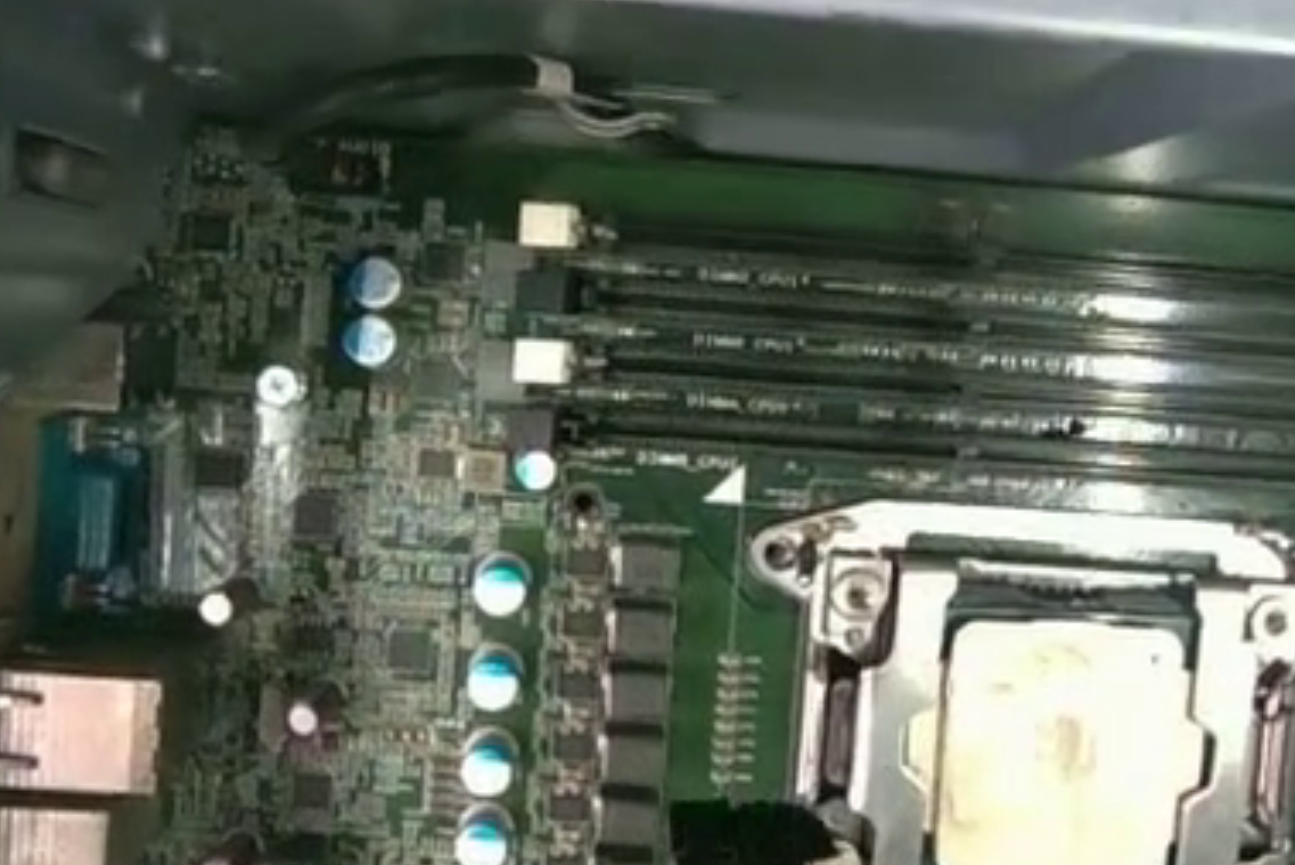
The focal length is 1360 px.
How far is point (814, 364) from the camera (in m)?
0.22
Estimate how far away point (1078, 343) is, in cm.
22.1
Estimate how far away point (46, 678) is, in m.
0.19
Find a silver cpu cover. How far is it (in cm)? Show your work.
Position in the image: (1050, 695)
Endpoints: (801, 722), (1292, 751)
Span in the image = sqrt((1292 - 801)^2 + (751 - 722)^2) = 492 px
True span ≈ 8.1 cm
Depth = focal length * true span / span in the image = 1360 * 8.1 / 492 = 22.4 cm
